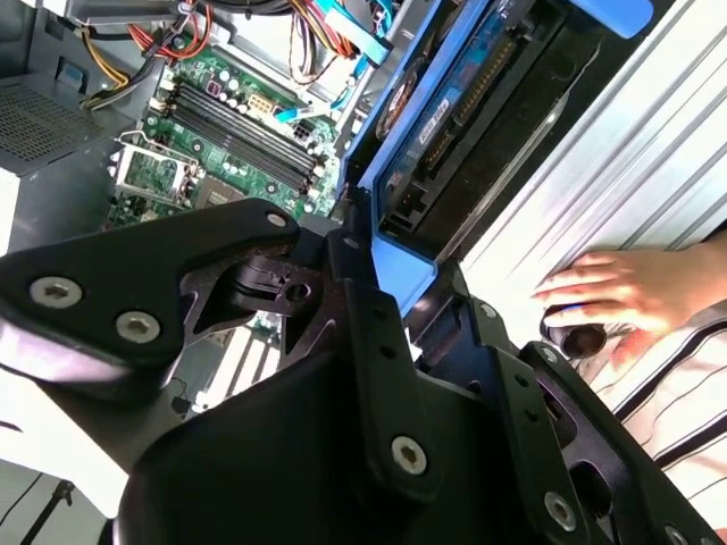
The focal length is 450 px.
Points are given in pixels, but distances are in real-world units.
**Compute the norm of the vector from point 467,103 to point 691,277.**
Around 41.4 centimeters.

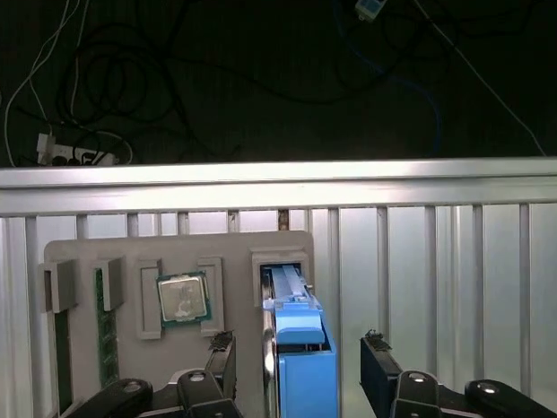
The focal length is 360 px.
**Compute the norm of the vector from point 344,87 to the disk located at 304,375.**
Around 111.0 centimeters.

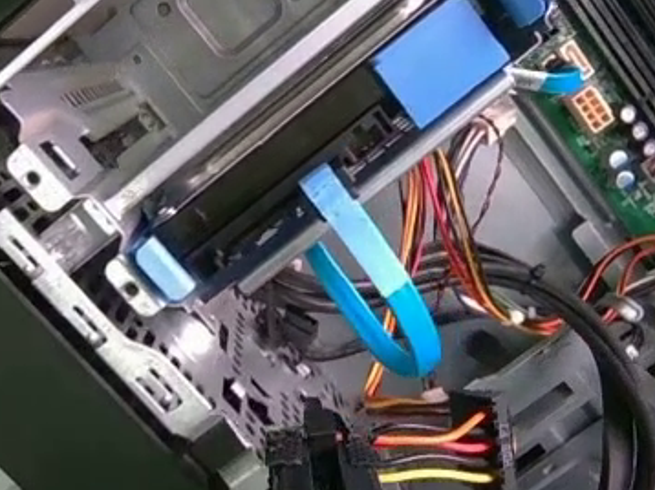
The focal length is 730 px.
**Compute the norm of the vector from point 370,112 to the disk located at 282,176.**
Around 2.6 centimeters.

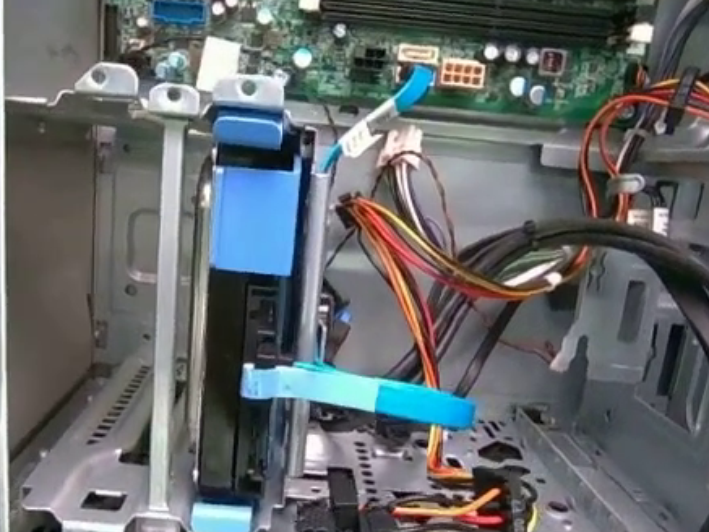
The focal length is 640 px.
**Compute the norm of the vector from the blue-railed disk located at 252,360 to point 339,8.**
Around 17.8 centimeters.

